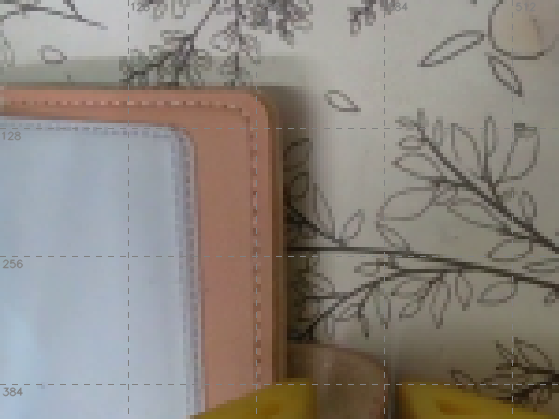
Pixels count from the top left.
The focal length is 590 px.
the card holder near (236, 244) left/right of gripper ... Left
